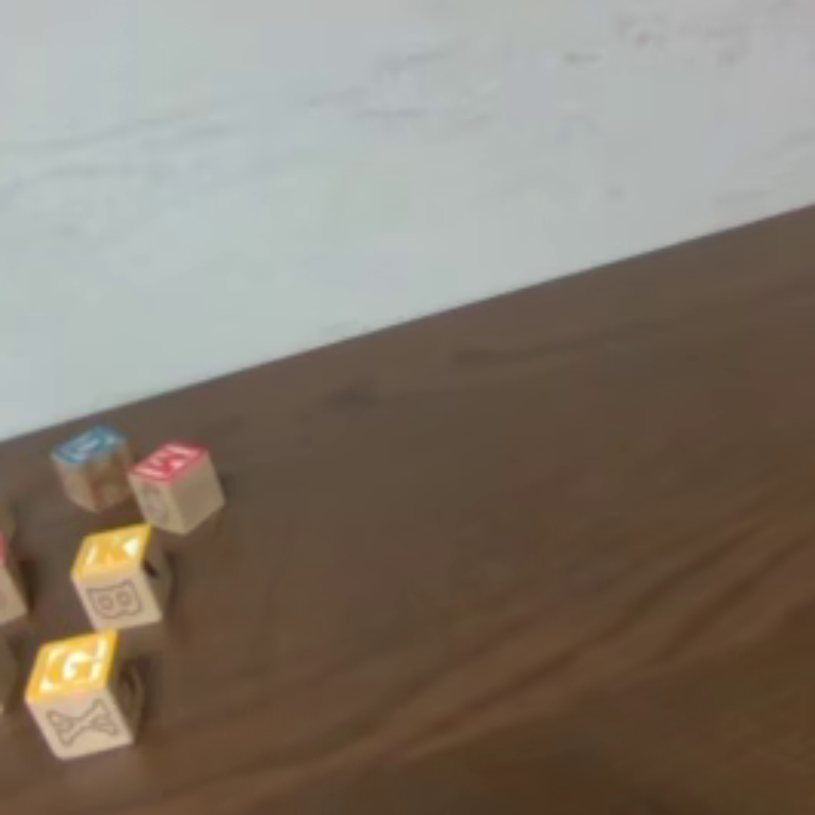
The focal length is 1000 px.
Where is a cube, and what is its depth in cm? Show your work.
Position in the image: (117, 565)
Endpoints: (106, 531), (137, 624)
Size in the image = sqrt((137 - 106)**2 + (624 - 531)**2) = 98 px
Physical size ~ 4.1 cm
Depth = focal length * physical size / size in the image = 1000 * 4.1 / 98 = 41.8 cm
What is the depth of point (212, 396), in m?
0.598
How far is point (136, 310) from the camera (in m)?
0.592
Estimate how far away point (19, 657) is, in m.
0.415
